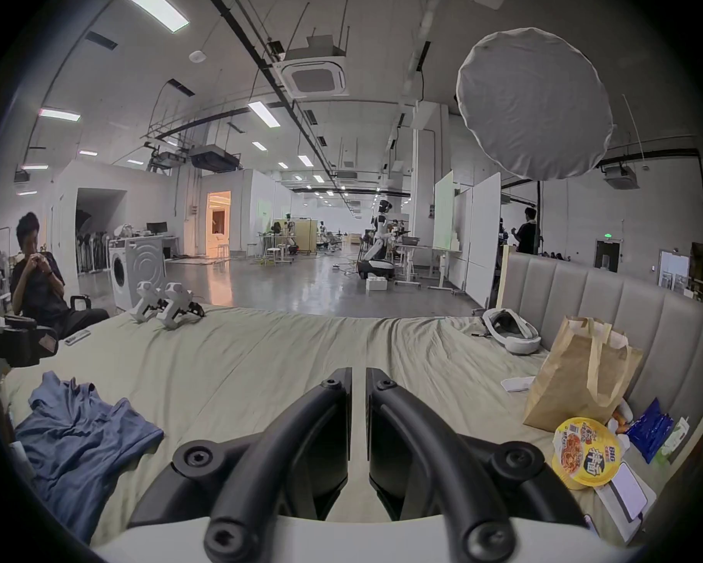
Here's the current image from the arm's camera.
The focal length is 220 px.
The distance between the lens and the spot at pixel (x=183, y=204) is 551 centimetres.
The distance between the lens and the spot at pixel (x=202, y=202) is 617 centimetres.
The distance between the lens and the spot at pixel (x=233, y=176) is 613 centimetres.
